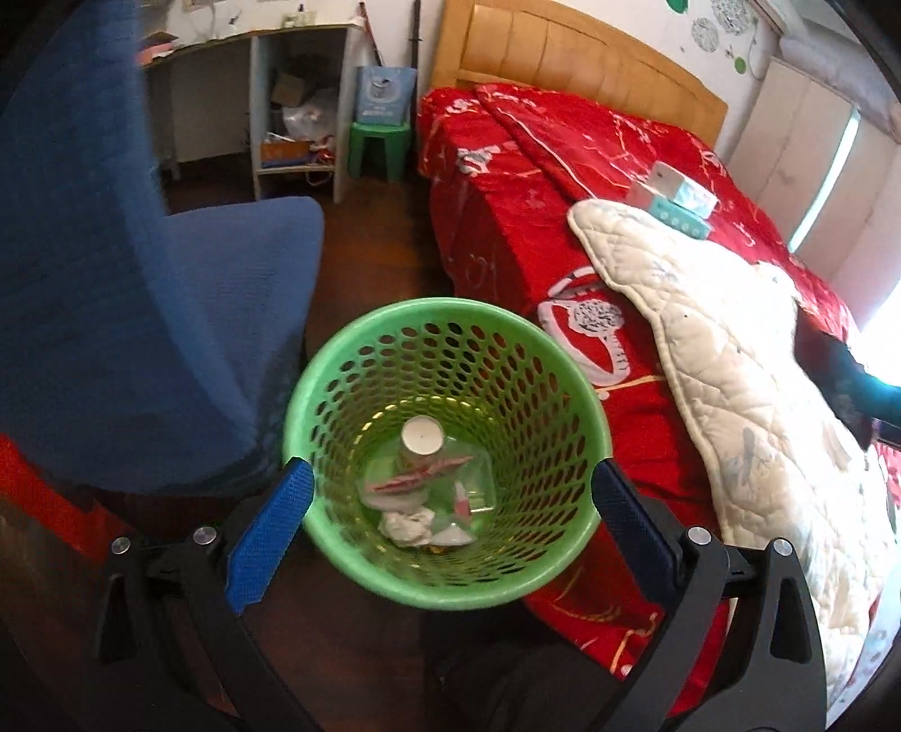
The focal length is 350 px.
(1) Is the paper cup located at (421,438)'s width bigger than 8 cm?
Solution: no
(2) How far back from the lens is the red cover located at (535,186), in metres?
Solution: around 0.565 m
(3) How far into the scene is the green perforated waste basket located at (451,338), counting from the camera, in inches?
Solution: around 14.6 in
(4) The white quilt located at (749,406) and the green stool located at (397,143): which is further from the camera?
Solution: the green stool
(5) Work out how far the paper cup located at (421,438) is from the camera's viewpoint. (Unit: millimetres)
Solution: around 423 mm
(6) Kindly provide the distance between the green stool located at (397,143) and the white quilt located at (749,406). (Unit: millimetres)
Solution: around 1555 mm
